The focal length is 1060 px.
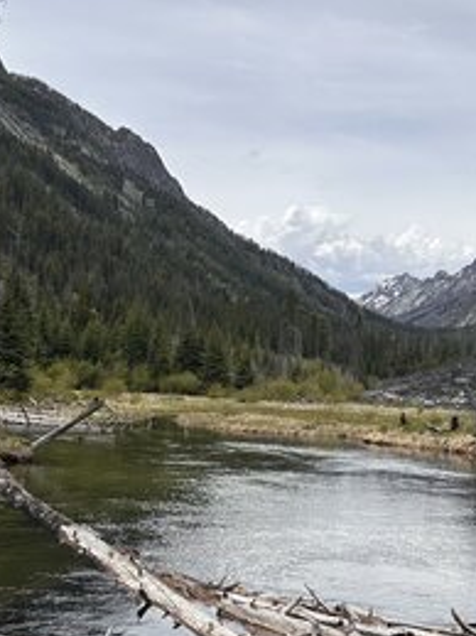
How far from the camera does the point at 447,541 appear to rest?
32787mm

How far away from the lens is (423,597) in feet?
79.2

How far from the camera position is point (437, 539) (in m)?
33.2

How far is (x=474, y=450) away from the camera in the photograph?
6992cm

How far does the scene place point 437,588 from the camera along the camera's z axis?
1001 inches

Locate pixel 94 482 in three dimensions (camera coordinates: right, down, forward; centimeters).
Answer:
(-569, 660, 4283)

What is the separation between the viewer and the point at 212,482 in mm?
44914

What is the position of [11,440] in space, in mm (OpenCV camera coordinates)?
(-10747, 5886, 51495)

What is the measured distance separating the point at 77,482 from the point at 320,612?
24997mm

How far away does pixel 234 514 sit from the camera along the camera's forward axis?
1411 inches

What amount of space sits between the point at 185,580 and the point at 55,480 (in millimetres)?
21946

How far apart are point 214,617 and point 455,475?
39.2m

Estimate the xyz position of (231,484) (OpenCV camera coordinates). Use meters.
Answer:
(-0.23, 7.03, 44.53)

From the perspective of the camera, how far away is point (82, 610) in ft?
69.8

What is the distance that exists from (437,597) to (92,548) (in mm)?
8121

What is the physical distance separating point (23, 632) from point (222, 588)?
3.91m

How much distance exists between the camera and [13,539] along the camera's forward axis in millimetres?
28820
